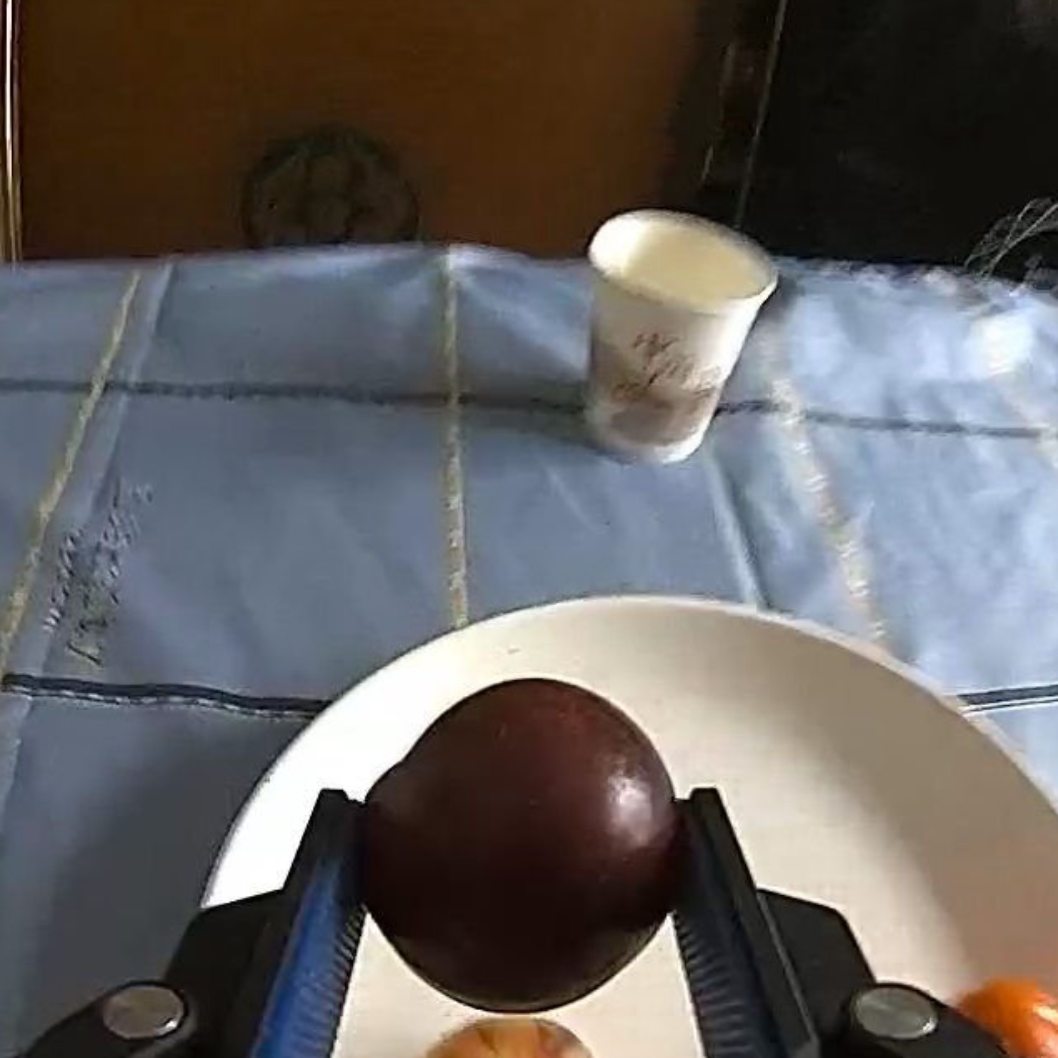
1. To make the paper cup's bounding box enclose the dark purple round fruit at pixel (525,827) as well, do you extend it on the left or right side?
Options: left | right
left
2. A crop window is centered on the paper cup. To re-center it on the dark purple round fruit at pixel (525,827), which way should it slide, left or right?
Options: right | left
left
3. Is the paper cup less likely than the dark purple round fruit at pixel (525,827) to fit entirely within the robot hand?
Options: no | yes
yes
4. False or true: the paper cup is not smaller than the dark purple round fruit at pixel (525,827) in real life?
Options: true | false
true
